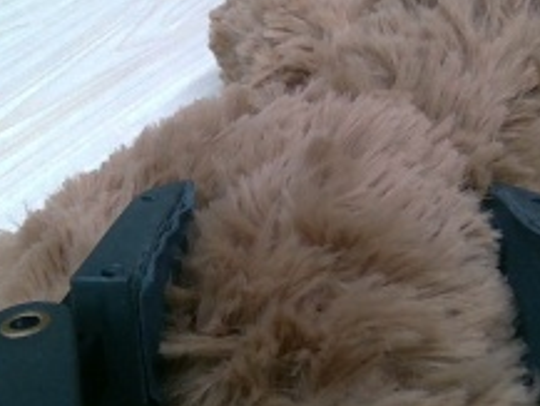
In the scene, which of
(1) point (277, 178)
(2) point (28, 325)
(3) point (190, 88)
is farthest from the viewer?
(3) point (190, 88)

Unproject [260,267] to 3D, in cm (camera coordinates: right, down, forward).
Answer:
(-0.2, 1.1, 9.0)

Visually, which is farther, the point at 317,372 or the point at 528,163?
the point at 528,163

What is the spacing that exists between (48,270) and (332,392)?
5.6 cm

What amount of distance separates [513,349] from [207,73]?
19.5 centimetres

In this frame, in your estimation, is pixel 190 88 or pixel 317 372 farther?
pixel 190 88

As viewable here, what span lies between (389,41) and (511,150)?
0.160ft

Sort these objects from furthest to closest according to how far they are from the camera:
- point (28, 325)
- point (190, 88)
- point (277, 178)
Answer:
1. point (190, 88)
2. point (277, 178)
3. point (28, 325)

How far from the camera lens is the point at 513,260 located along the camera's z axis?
3.59 inches

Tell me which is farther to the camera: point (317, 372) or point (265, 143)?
point (265, 143)

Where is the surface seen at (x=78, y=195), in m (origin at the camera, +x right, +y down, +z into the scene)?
(-0.042, -0.002, 0.121)

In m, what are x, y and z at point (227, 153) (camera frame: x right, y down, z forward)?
(-0.009, -0.011, 0.123)

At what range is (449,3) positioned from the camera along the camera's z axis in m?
0.153

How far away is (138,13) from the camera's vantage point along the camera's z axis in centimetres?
27.7

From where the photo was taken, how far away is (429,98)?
13.2cm

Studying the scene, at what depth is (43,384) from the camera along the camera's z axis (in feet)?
0.193

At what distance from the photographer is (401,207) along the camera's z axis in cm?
9.7

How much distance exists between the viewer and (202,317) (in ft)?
0.287

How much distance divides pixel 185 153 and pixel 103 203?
0.90 inches

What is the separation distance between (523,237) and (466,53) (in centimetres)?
7.0

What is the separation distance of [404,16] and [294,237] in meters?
0.098

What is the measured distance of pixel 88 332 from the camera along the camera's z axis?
0.074m

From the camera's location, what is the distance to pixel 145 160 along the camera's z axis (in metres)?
0.130
